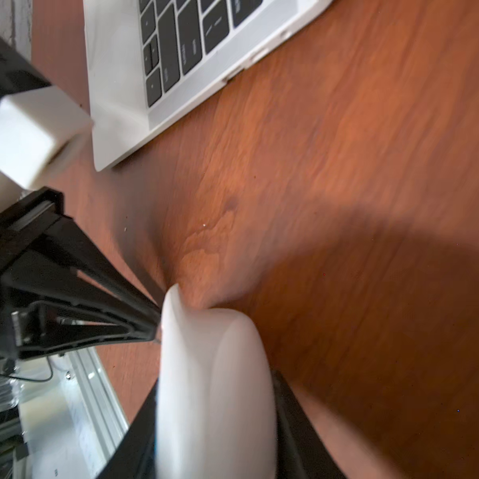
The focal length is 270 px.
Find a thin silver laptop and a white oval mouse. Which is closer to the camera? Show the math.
Thin silver laptop: at (168, 50), depth ≈ 15.6 cm
White oval mouse: at (205, 430), depth ≈ 5.6 cm
Compare the depths: 5.6 < 15.6
Closer: white oval mouse
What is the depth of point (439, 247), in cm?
7.5
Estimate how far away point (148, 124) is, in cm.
17.4
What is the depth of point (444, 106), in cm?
7.3
